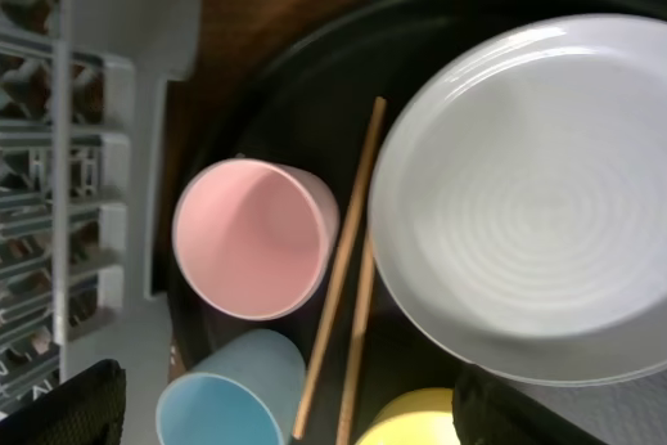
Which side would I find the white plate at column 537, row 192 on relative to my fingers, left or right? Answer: Right
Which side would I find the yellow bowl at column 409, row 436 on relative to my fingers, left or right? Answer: Right
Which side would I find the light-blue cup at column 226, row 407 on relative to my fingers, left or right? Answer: Left
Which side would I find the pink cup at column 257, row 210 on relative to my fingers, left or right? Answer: Left
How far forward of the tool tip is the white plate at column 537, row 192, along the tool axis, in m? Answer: Approximately 0.144 meters
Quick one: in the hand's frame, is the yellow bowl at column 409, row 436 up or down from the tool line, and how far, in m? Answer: Down by 0.170 meters
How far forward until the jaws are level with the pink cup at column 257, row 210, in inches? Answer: Approximately 7.0 inches
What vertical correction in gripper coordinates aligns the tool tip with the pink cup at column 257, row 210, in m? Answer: Down by 0.028 meters
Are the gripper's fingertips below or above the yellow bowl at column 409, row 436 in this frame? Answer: Above
